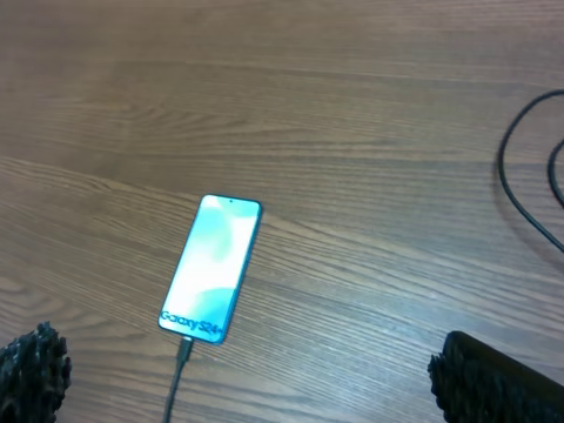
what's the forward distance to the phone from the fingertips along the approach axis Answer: 266 mm.
